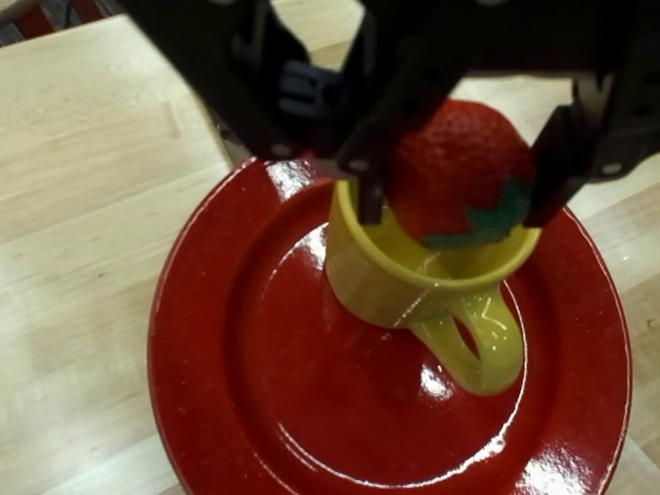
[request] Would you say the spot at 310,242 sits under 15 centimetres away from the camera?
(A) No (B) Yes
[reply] A
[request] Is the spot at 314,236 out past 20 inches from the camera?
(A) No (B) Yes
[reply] A
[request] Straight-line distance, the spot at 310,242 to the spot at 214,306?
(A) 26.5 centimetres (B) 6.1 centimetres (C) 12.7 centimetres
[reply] B
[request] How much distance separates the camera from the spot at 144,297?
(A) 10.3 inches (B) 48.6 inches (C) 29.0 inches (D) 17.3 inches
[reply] A
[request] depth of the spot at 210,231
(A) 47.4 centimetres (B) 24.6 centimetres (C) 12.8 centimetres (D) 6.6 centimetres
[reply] B
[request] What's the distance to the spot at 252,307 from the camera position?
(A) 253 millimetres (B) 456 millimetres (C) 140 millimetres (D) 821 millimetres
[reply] A
